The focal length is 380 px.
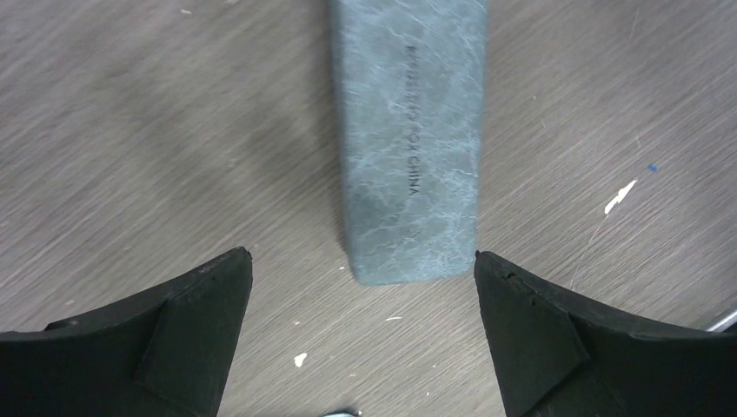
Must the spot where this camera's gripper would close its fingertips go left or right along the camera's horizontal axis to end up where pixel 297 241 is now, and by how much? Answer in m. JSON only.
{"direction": "left", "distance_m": 0.038}

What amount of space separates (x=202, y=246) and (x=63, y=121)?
86 mm

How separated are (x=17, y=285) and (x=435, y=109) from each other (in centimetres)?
23.0

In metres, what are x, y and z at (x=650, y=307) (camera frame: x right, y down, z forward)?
(0.214, 0.074, 0.282)

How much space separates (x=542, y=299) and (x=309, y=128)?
14.3 cm

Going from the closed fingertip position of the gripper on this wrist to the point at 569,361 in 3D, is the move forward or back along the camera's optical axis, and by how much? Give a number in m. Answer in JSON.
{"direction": "back", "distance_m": 0.070}

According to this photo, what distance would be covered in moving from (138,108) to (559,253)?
26.1cm

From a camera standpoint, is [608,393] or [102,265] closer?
[608,393]

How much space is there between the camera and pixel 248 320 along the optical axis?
0.223 m

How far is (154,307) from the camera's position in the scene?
0.086 metres

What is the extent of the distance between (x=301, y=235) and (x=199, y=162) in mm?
66

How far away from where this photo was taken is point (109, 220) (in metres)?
0.192

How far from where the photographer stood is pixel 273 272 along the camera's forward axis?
21.7cm

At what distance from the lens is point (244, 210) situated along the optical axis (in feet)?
0.665

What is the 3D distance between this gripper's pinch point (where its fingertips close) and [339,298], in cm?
9.0

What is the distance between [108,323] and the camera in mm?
75

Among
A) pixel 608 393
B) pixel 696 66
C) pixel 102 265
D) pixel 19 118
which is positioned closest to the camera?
pixel 608 393

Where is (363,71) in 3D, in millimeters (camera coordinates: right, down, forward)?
(-2, -59, 160)

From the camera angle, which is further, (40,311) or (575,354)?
(40,311)

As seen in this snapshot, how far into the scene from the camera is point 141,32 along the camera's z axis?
16.9 centimetres

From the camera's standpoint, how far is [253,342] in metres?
0.229

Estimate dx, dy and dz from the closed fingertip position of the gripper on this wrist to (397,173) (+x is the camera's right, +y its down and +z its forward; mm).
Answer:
(16, -35, 27)

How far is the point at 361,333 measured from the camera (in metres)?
0.241

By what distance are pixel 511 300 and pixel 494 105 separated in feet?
0.439

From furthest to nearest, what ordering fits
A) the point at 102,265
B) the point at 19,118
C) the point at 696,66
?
the point at 696,66
the point at 102,265
the point at 19,118

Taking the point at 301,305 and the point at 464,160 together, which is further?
the point at 301,305

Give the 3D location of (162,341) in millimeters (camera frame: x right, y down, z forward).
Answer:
(-47, 30, 85)
